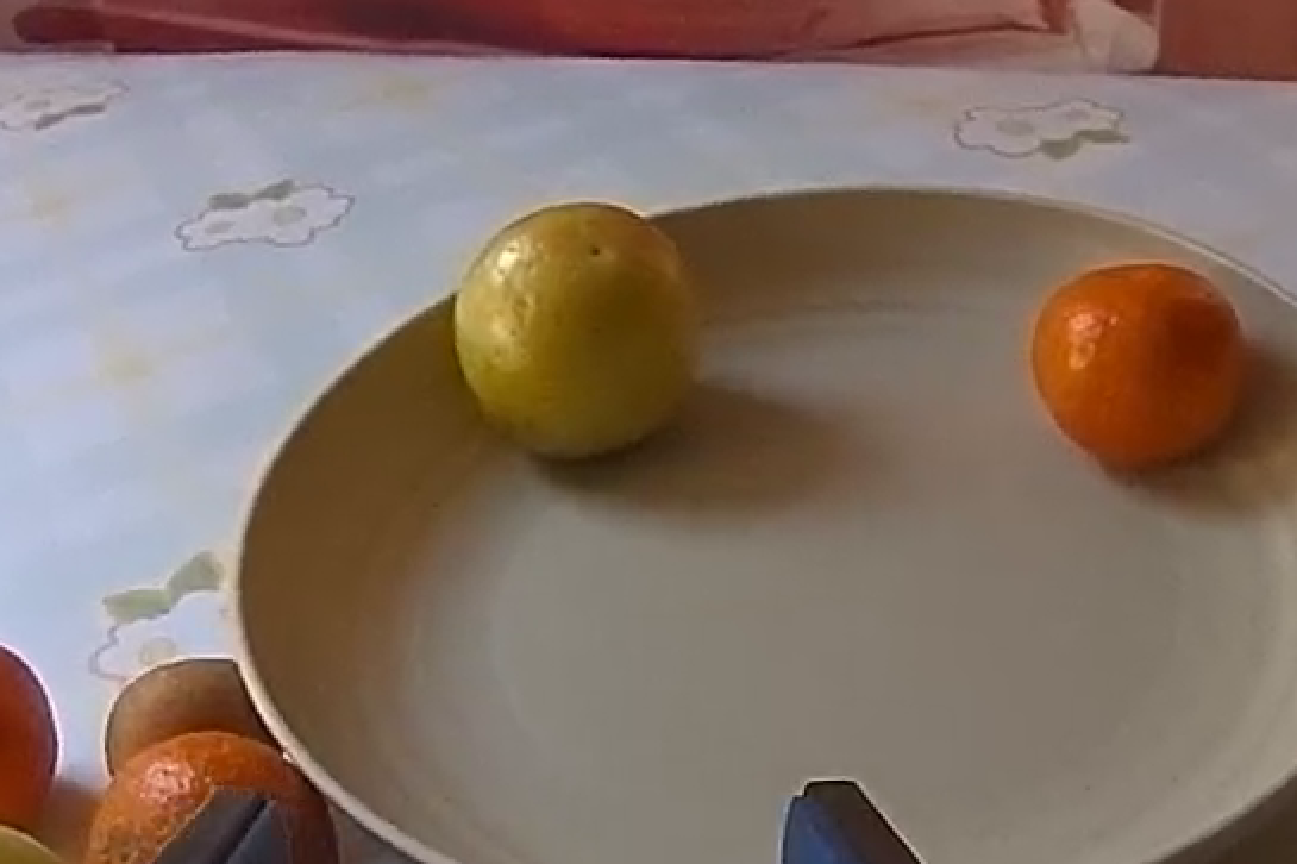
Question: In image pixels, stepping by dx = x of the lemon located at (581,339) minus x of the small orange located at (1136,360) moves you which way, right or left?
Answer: left

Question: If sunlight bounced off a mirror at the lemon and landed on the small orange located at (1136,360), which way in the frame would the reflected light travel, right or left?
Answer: right

